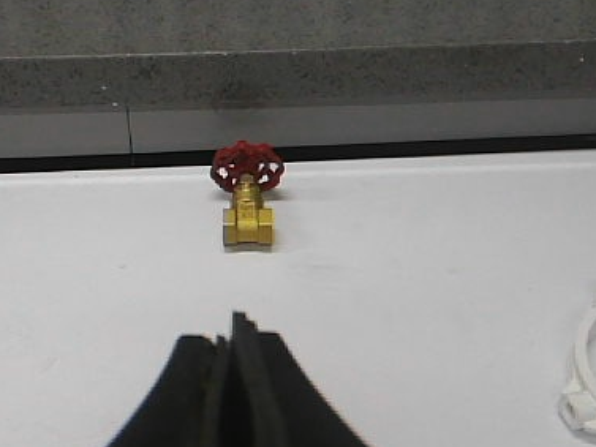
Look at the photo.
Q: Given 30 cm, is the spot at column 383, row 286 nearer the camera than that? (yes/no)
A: no
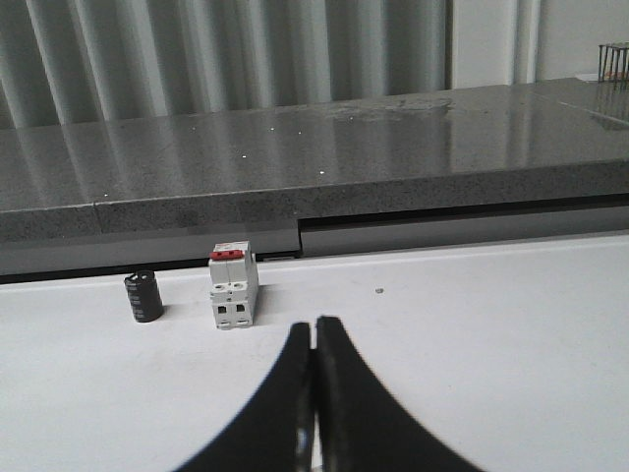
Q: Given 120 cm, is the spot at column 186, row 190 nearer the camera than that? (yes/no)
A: yes
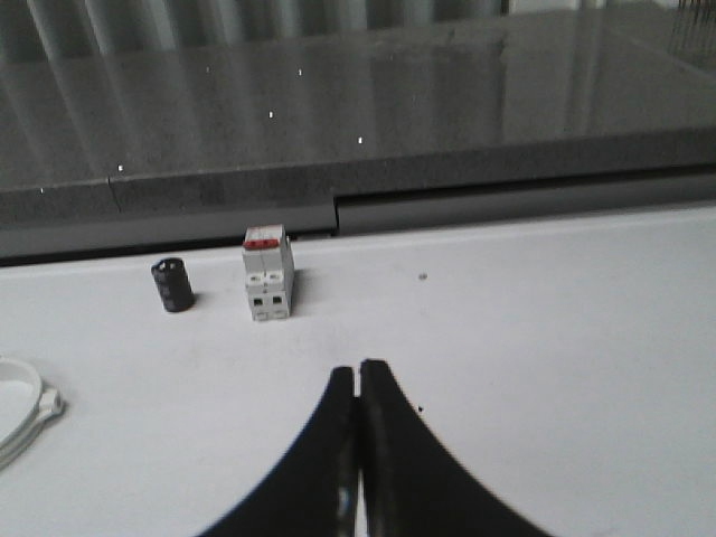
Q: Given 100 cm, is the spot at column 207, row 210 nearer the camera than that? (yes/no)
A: yes
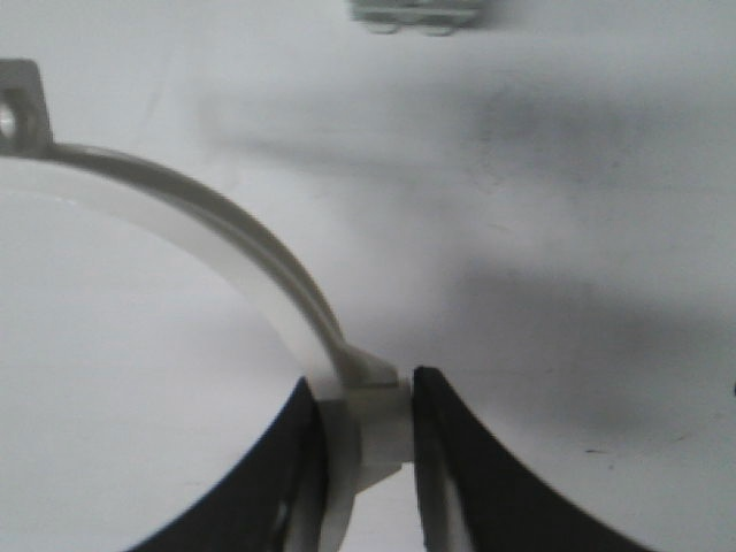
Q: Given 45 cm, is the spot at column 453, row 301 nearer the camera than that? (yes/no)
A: yes
